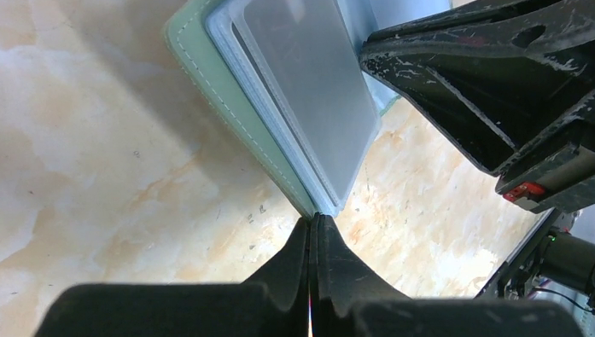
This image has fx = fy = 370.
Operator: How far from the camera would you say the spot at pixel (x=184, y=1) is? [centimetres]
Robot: 12.6
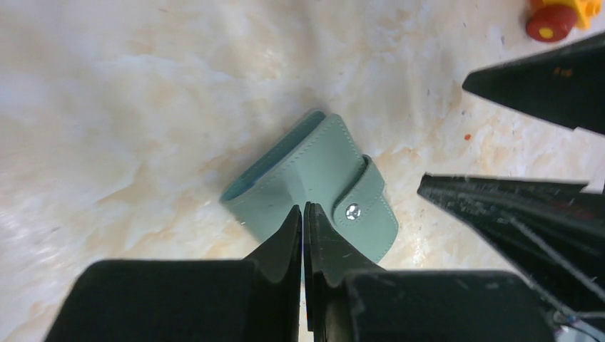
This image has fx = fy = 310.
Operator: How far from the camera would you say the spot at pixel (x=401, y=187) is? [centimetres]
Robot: 22.5
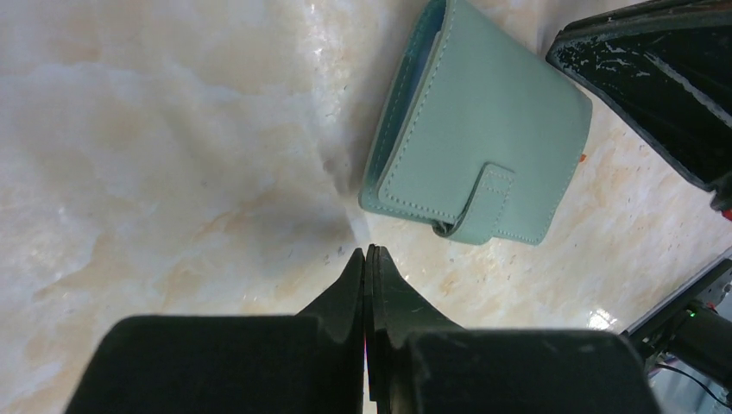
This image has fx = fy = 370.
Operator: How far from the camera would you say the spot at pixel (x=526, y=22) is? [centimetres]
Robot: 15.4
